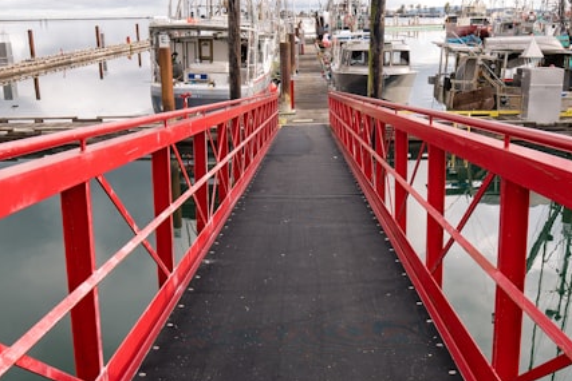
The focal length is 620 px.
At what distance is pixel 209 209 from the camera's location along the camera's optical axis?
24.2 feet

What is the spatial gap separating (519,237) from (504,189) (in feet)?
0.87

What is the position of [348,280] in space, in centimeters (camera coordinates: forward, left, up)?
(577, -60, -86)

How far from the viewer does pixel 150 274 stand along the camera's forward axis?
11.5 metres

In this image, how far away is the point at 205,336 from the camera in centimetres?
458

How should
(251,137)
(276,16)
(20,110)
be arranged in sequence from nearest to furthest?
(251,137) < (20,110) < (276,16)

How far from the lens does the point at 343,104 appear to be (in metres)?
14.7

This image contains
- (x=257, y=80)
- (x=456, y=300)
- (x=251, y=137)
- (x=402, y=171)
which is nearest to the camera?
(x=402, y=171)

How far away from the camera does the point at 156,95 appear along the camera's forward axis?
23.8 metres

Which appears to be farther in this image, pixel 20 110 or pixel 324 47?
pixel 324 47

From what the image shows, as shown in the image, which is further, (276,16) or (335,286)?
(276,16)

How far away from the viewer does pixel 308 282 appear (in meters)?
5.72

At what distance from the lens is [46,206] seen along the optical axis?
16054 millimetres

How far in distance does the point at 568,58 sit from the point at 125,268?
2475cm

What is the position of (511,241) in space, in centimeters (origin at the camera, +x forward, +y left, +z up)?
(321, -119, -27)

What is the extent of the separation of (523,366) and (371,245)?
10.3ft

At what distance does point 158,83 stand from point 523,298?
2223 centimetres

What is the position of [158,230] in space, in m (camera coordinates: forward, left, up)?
(4.98, 1.01, -0.33)

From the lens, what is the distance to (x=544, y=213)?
15.8 meters

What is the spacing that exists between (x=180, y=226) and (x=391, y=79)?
1581cm

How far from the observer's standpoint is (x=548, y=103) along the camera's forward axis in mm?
19290

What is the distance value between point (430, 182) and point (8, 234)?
1075 centimetres

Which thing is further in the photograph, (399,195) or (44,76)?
(44,76)
